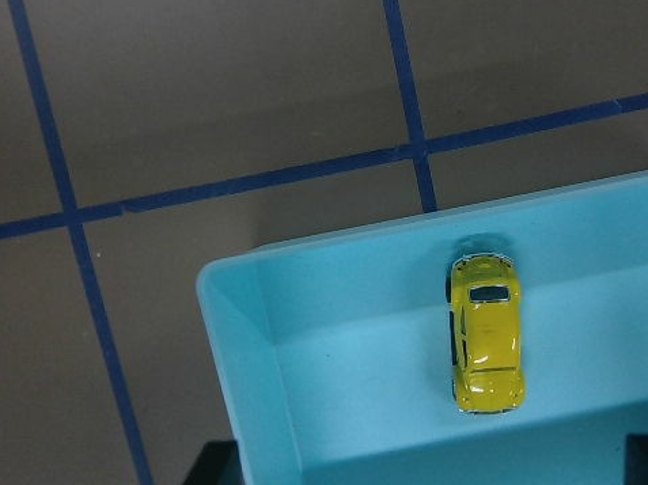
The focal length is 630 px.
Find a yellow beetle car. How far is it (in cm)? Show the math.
Location: (482, 288)
Edge pixels: (481, 254), (488, 412)
Span in the image = √((488 − 481)² + (412 − 254)²) = 158 px
Actual span ≈ 10.7 cm
Distance = focal length × actual span ÷ span in the image = 630 × 10.7 ÷ 158 = 42.7 cm
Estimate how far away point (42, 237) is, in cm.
43.4
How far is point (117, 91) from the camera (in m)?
0.42
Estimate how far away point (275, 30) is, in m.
0.42
